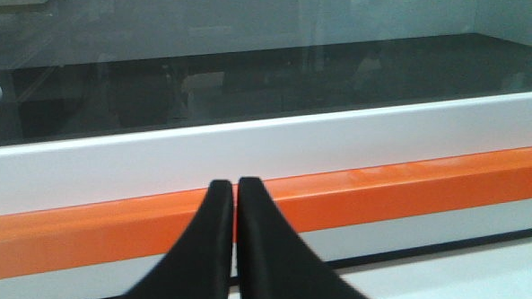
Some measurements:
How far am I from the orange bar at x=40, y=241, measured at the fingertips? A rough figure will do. 0.15 m
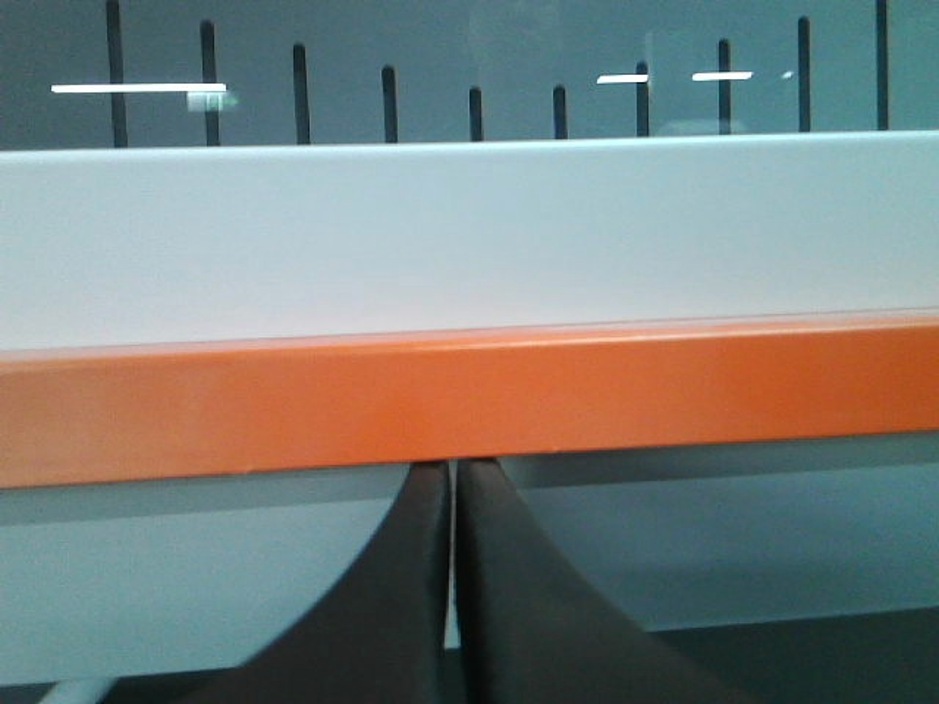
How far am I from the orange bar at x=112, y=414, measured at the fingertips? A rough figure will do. 0.07 m
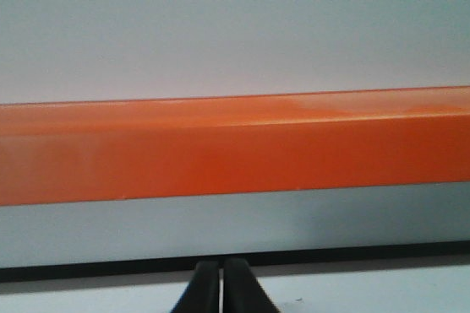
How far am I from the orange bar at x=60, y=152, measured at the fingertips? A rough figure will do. 0.06 m
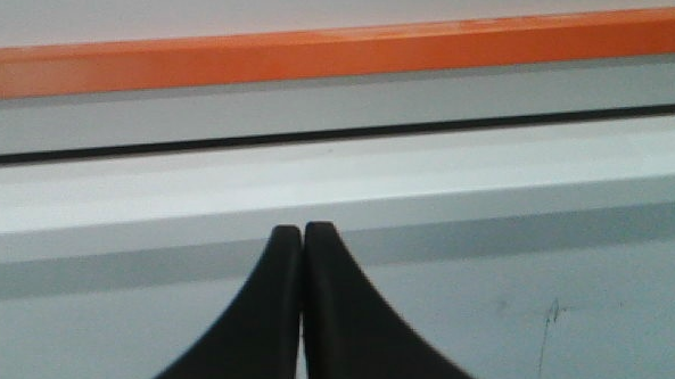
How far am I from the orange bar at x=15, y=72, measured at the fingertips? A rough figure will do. 0.24 m
